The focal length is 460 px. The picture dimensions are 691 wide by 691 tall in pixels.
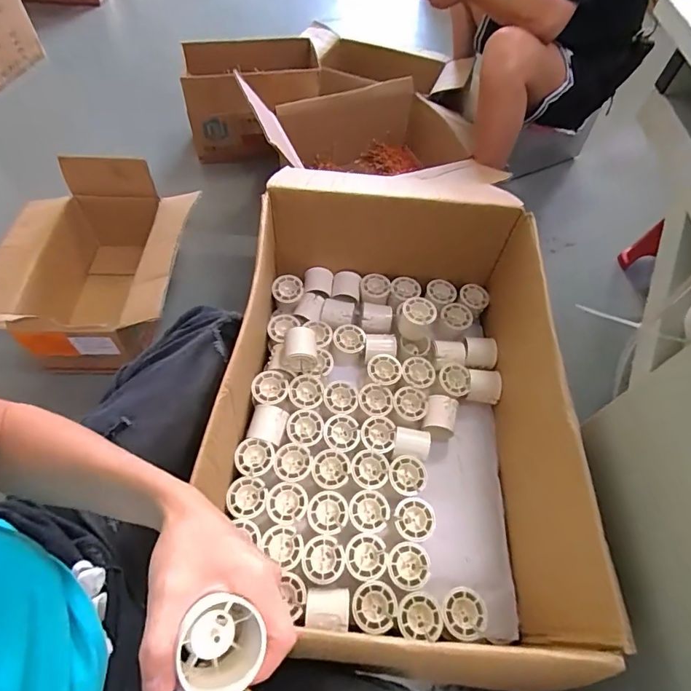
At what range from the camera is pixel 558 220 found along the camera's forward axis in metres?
1.290

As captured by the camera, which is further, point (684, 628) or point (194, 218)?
point (194, 218)

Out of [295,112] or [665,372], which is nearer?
[665,372]

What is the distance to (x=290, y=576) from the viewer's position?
0.592 meters

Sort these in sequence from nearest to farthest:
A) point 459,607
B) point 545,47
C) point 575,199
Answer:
1. point 459,607
2. point 545,47
3. point 575,199

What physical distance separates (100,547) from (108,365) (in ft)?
1.822

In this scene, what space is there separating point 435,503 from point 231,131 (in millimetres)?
1192

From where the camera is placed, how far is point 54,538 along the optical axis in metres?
0.484

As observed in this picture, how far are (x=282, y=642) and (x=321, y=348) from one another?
495 millimetres

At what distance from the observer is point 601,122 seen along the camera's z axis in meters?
1.392

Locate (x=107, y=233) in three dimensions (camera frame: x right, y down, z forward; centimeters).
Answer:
(-59.2, -28.0, 113.0)

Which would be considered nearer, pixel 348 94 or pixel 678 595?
pixel 678 595

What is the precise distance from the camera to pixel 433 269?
82.5 cm

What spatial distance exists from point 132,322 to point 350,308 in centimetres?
41.6

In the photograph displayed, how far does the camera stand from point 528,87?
0.997 metres

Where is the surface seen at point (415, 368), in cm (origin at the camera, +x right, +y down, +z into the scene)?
(11.4, 3.7, 74.7)

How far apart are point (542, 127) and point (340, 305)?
3.082ft

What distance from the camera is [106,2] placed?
6.470ft

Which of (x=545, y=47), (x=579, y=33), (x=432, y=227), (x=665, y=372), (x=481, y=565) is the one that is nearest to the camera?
(x=665, y=372)

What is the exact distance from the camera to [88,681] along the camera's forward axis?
1.353 ft

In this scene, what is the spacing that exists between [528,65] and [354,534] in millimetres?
997

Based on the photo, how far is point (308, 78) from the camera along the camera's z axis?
126.4cm

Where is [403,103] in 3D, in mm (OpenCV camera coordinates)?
(165, -687, 1260)
